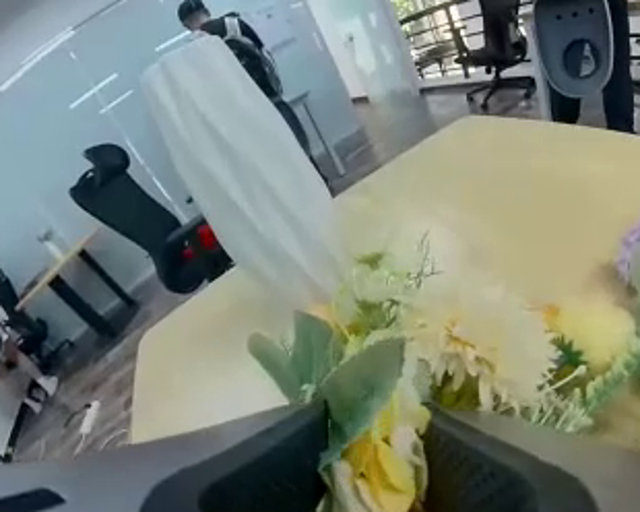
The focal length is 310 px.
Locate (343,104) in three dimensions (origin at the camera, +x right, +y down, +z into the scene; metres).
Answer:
(0.262, -1.870, 3.618)

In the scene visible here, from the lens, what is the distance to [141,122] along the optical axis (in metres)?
2.949

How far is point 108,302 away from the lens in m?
3.180

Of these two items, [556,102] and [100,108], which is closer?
[556,102]

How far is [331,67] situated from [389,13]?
1.138 m

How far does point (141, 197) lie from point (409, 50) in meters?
3.872

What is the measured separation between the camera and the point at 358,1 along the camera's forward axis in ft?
10.842

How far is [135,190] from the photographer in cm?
161.8

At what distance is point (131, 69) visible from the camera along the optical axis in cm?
271.0

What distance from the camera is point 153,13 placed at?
8.407ft

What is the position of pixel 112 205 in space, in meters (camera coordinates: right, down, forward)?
(-1.001, -0.235, 1.385)

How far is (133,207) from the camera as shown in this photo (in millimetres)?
1518

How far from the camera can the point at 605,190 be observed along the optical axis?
24.4 cm

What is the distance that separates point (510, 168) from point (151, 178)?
3.588m

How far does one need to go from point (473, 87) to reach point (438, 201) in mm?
3885

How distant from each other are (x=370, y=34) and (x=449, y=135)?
4.153 metres

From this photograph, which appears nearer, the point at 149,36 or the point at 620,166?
the point at 620,166

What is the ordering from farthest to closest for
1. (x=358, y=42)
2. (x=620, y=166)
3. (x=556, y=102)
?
1. (x=358, y=42)
2. (x=556, y=102)
3. (x=620, y=166)

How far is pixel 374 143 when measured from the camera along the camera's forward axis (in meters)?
3.235

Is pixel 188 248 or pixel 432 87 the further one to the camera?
pixel 432 87

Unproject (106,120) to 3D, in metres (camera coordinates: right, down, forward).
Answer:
(-2.228, -1.358, 2.815)

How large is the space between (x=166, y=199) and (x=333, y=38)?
277.8cm

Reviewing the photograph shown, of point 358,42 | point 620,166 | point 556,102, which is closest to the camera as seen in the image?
point 620,166
